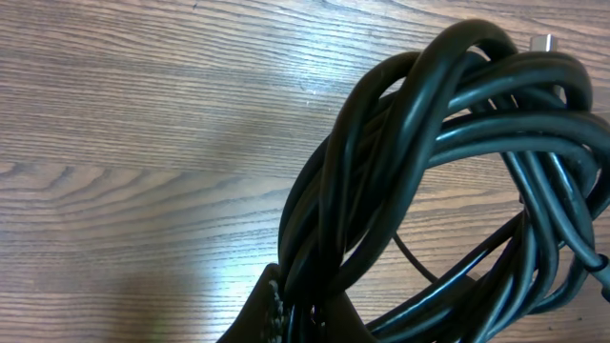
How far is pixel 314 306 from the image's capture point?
81 mm

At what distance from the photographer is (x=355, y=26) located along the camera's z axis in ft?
0.860

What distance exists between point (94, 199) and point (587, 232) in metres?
0.324

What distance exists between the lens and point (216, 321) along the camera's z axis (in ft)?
1.021

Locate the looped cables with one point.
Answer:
(430, 143)

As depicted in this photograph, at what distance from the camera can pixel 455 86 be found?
6.7cm

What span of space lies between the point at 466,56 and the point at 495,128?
0.019 meters

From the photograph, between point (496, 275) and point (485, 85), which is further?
point (496, 275)

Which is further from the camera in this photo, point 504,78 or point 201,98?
point 201,98

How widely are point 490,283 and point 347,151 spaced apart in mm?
79

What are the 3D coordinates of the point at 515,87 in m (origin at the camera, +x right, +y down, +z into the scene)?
(0.050, -0.020, 0.074)

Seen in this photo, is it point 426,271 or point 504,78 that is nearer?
point 504,78

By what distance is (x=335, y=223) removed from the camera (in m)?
0.073

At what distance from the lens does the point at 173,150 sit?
268mm

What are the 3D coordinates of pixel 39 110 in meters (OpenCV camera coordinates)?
(-0.217, -0.050, 0.249)

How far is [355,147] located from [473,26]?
39mm

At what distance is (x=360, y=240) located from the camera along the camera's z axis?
77mm

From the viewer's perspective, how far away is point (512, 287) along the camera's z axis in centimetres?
10.3
